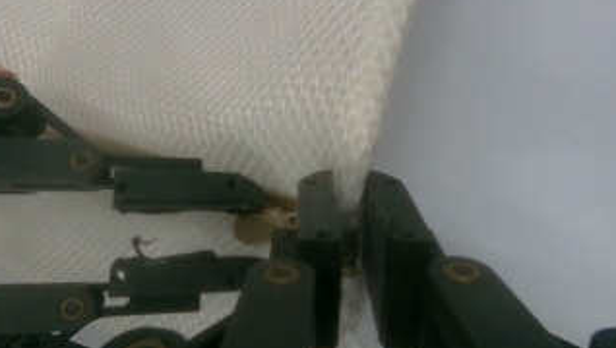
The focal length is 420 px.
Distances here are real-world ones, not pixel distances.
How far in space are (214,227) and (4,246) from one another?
11.3cm

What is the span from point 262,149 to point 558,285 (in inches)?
4.83

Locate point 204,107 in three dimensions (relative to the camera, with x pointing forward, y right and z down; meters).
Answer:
(0.156, -0.038, -0.025)

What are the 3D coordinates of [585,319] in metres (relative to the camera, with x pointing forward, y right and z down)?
(0.157, 0.105, 0.055)

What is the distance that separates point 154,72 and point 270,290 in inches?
5.21

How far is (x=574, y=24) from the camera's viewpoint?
0.505 feet

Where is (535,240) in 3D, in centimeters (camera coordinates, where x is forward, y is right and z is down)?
(16.0, 8.7, 2.5)

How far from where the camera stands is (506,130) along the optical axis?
0.160 metres

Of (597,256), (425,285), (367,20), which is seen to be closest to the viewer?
(425,285)

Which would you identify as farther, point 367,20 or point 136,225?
point 136,225

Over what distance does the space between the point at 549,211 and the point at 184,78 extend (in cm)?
14.9

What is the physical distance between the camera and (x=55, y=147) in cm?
12.5

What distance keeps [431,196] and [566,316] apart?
0.067 meters

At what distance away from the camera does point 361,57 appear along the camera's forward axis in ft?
0.358

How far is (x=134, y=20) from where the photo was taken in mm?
177

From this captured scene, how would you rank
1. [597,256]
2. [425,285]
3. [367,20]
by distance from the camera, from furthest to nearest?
[597,256] > [367,20] > [425,285]

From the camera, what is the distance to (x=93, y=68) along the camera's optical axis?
175 millimetres

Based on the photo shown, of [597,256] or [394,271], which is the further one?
[597,256]

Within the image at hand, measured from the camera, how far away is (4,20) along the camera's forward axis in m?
0.187

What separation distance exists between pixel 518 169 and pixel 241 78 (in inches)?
4.31

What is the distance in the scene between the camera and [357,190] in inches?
3.84

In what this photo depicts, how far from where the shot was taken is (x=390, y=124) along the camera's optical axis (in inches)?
6.63

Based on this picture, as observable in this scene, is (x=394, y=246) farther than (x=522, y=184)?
No
